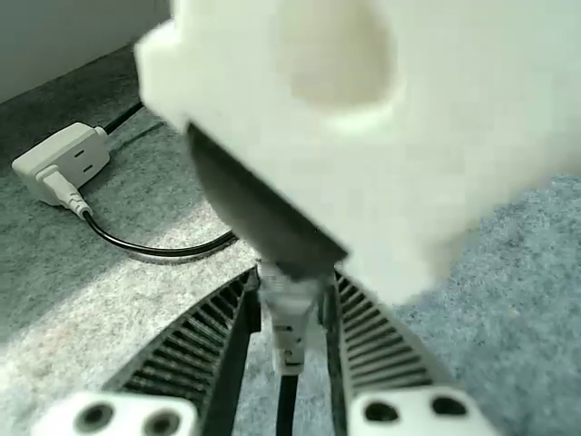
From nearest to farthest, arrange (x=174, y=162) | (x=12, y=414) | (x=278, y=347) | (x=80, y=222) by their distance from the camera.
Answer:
(x=278, y=347), (x=12, y=414), (x=80, y=222), (x=174, y=162)

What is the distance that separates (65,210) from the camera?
0.248 metres

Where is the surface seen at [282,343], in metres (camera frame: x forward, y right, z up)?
(0.131, -0.003, -0.040)

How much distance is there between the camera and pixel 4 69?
0.335 meters

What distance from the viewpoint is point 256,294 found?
12.1 cm

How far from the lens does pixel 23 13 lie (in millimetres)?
324

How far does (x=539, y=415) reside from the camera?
14.6 cm

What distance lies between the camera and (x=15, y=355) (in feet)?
0.610

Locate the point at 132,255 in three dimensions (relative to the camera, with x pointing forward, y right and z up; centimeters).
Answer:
(21.7, -8.4, -1.9)

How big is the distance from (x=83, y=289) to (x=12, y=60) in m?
0.245

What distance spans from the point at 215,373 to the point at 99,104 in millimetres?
301

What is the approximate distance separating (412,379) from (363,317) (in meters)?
0.022

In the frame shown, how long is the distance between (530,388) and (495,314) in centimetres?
3.1

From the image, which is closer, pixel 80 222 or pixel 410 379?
pixel 410 379

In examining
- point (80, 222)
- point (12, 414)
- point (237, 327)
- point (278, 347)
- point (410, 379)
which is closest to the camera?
point (410, 379)

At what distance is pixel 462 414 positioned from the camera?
73 mm

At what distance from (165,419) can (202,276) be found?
13.2cm

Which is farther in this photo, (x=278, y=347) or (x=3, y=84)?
(x=3, y=84)

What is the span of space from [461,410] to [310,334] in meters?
0.063

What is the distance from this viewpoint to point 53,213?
24.7cm

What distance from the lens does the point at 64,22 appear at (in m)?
0.348

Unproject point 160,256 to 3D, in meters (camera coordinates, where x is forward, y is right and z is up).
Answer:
(0.214, -0.068, -0.020)

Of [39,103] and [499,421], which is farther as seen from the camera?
[39,103]
